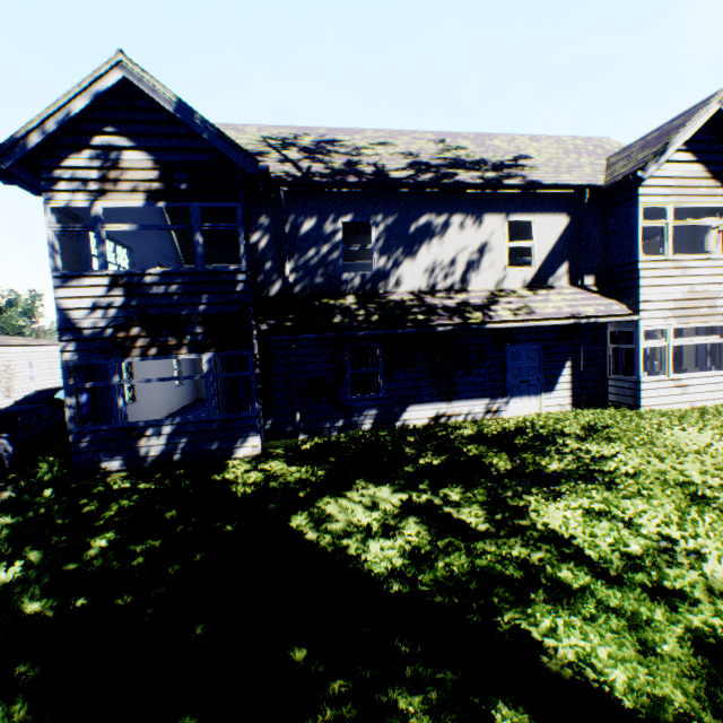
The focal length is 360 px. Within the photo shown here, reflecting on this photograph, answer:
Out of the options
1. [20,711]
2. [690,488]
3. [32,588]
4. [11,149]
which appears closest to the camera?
[20,711]

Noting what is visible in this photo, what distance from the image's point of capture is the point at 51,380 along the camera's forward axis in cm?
2278

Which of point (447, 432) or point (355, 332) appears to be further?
point (447, 432)

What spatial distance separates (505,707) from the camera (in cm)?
311

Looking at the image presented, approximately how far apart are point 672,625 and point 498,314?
7295 mm

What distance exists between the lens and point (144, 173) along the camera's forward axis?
8.17 metres

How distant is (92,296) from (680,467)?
13.1m

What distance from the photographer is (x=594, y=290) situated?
11.1 metres

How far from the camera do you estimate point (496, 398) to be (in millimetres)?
11125

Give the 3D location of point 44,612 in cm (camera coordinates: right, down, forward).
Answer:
(-375, 297, 428)

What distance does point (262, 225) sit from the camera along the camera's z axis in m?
9.74

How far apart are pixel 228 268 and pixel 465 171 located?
784cm

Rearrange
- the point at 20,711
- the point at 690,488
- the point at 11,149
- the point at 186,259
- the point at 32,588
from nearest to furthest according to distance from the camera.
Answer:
the point at 20,711 < the point at 32,588 < the point at 690,488 < the point at 11,149 < the point at 186,259

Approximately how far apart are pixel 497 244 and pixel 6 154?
38.8ft

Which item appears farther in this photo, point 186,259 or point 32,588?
point 186,259

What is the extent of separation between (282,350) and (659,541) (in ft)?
28.0

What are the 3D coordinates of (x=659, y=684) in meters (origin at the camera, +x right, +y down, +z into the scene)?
(2.66, 2.88, 3.23)

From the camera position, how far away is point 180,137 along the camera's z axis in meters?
8.25

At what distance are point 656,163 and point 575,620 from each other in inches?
452

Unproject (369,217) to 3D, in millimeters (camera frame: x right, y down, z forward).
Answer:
(239, -4065, 10203)

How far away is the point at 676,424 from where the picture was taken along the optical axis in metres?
9.45

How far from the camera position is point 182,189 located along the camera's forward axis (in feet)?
27.3
